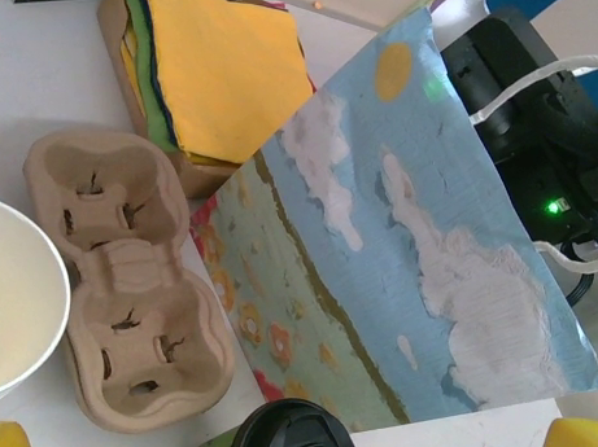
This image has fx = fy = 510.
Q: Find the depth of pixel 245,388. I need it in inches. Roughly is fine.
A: 16
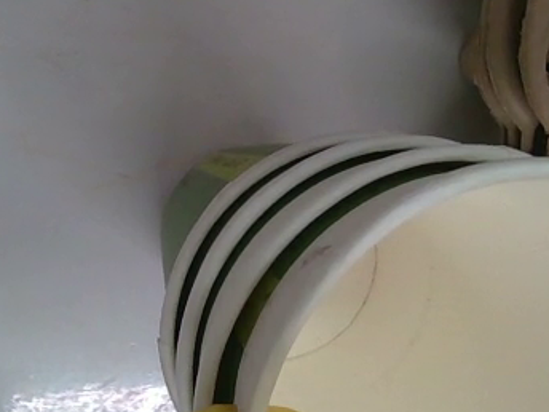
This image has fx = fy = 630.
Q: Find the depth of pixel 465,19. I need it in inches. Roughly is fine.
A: 11
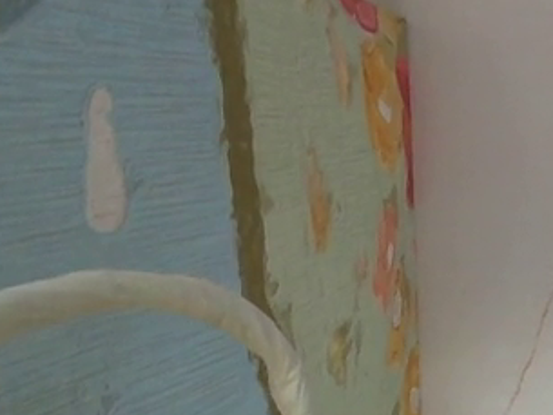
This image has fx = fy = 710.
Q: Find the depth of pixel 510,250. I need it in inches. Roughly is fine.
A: 10
